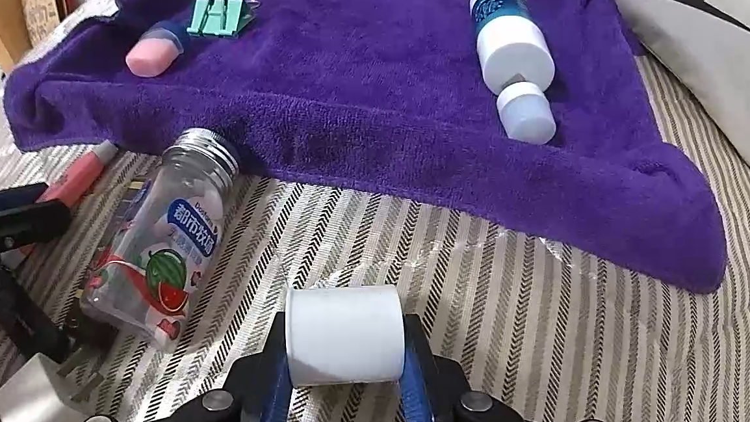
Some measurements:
For a two-finger grasp, how wide is the white roll at pixel x=340, y=333 in cm? Number only. -> 3
farther from camera: the binder clip at pixel x=218, y=17 or the white cap at pixel x=525, y=110? -> binder clip
Please tell me the depth of the white roll at pixel x=340, y=333 as seen from the camera. Answer in cm. Number only. -> 10
